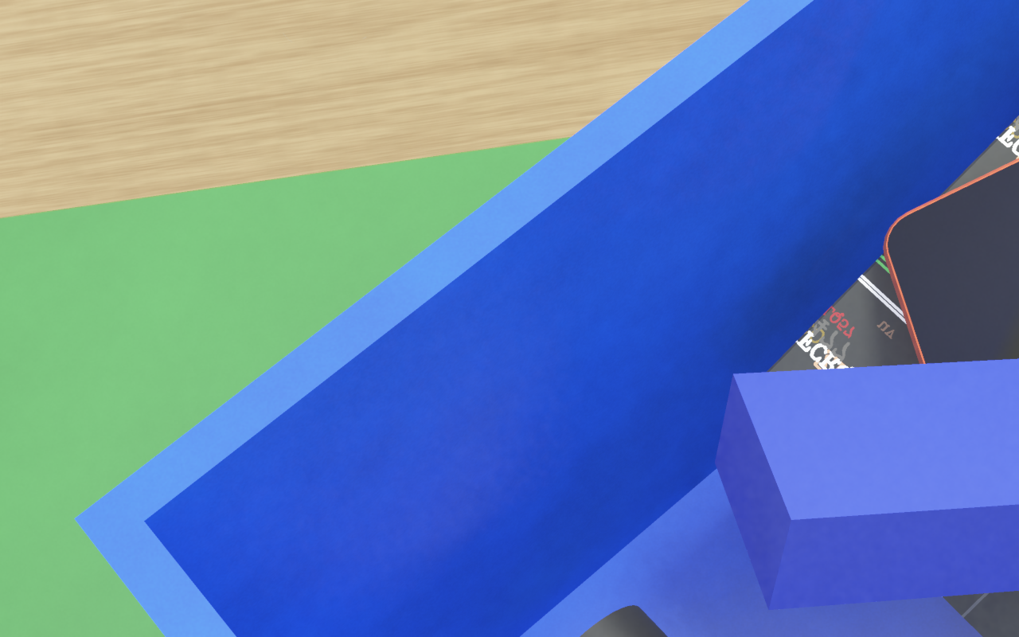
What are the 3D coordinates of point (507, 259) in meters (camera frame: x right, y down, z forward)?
(0.000, -0.014, 0.395)

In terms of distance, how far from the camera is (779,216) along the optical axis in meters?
0.484

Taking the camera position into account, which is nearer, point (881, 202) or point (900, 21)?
point (900, 21)

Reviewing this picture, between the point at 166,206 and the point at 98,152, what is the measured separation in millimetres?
542

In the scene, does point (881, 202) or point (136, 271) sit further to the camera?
point (136, 271)

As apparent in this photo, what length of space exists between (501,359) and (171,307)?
26.3 cm

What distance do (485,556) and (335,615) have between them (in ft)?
0.195

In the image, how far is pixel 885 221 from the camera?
1.782 feet

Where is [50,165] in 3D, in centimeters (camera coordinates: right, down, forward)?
(-32.5, -10.8, 120.3)

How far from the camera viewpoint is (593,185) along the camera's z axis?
0.400 m

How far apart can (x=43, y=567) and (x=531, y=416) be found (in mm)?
235

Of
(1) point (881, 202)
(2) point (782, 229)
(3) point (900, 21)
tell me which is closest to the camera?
(3) point (900, 21)

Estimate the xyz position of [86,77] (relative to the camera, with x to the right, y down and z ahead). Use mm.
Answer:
(-280, -159, 1124)

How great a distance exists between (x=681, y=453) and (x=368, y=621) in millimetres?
132

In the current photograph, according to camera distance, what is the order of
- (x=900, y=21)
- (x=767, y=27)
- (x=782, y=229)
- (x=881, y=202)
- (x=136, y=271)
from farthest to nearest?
1. (x=136, y=271)
2. (x=881, y=202)
3. (x=782, y=229)
4. (x=900, y=21)
5. (x=767, y=27)

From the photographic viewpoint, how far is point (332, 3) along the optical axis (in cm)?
108.2

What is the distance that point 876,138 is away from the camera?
19.45 inches

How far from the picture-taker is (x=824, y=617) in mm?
559

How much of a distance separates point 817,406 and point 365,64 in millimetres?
781

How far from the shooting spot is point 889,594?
1.284 ft

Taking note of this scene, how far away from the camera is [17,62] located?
1.105 meters

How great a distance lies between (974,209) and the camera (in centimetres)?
46.3
